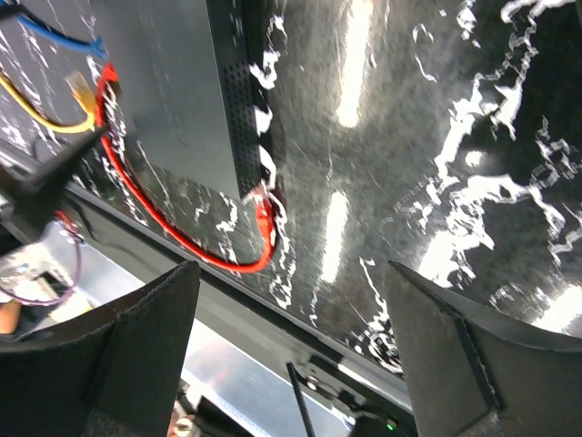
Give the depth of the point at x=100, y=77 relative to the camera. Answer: 29.9 centimeters.
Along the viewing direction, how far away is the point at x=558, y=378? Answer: 5.2 centimeters.
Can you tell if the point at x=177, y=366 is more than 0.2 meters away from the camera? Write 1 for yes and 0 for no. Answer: 0
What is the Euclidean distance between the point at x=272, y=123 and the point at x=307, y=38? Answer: 5.8 centimeters.
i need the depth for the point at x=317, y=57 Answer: 17.7 centimeters.
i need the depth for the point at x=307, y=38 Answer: 17.4 centimeters.
